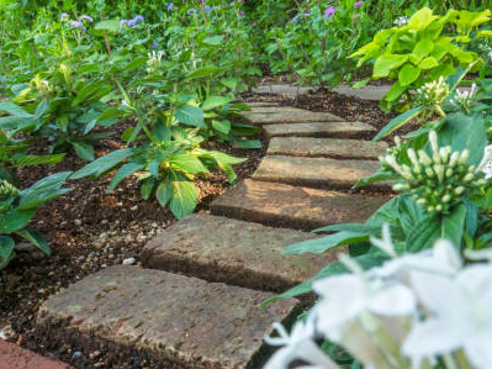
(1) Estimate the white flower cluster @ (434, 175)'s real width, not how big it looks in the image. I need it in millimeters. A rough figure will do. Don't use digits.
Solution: fifty-five millimetres
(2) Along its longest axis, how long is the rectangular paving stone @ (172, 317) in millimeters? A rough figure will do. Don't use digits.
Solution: one hundred eighty-eight millimetres
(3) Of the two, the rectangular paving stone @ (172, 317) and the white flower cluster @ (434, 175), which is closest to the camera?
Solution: the white flower cluster
